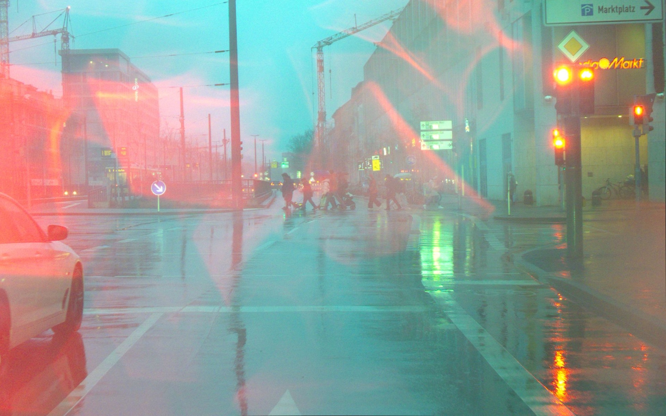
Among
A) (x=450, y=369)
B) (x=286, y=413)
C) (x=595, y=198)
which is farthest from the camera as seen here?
(x=450, y=369)

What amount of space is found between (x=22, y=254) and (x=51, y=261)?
0.78 meters

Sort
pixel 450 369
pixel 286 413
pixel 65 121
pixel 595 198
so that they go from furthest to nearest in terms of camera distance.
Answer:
pixel 450 369
pixel 595 198
pixel 65 121
pixel 286 413

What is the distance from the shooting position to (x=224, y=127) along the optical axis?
162 ft

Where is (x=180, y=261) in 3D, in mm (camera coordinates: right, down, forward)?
(-6228, 2395, 49386)

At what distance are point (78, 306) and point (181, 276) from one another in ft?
125

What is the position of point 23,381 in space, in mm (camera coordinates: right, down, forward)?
(-2062, 1185, 7983)

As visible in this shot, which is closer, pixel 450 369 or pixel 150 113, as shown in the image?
pixel 150 113

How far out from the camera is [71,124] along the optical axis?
159 feet

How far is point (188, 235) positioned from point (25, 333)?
1584 inches

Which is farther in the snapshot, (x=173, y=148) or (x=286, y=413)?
(x=173, y=148)

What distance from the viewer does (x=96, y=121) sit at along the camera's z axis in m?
48.7

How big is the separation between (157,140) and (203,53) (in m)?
4.05

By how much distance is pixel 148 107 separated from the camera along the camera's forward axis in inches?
1934

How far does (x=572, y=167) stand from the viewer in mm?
60562

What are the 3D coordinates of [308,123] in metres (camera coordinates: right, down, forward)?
(-1.27, -4.47, 66.69)

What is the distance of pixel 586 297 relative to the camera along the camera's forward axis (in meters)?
14.7

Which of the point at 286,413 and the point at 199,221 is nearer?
the point at 286,413

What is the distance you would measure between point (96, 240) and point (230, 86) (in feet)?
27.5

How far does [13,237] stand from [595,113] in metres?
52.5

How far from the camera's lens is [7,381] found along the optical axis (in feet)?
25.6

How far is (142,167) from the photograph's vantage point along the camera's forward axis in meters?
49.2

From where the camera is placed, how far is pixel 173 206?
6153 centimetres
